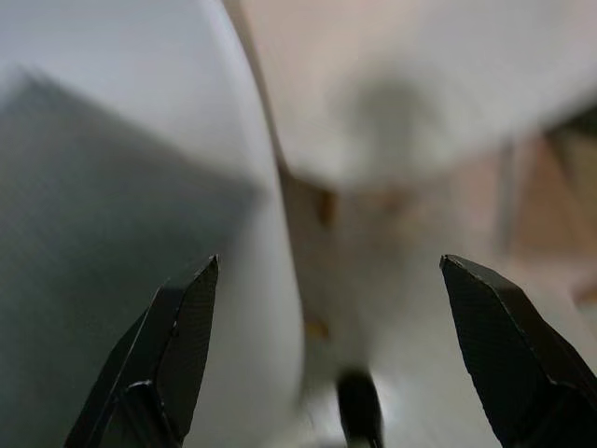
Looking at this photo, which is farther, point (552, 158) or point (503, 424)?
point (552, 158)

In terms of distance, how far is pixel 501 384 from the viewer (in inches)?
3.24

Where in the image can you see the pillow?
[93, 204]

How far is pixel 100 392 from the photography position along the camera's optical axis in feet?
0.21

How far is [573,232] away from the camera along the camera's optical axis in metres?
0.86

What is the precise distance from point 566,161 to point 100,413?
0.99m

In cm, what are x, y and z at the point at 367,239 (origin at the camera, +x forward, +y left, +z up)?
(80.4, -14.5, -4.2)

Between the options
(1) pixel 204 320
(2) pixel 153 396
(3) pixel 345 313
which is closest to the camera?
(2) pixel 153 396

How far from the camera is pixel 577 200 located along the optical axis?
85.0 cm

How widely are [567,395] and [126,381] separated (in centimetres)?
7.7

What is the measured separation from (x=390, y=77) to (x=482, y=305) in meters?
0.29

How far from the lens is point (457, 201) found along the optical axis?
0.79 meters

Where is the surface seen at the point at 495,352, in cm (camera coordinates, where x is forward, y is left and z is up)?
(8.3, -4.3, -2.9)

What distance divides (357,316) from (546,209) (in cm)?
49.5

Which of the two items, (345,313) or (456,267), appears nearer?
(456,267)

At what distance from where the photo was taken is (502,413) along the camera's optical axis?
3.21 inches

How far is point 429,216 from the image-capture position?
797 mm

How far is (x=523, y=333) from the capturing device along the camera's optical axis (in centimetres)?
7.4
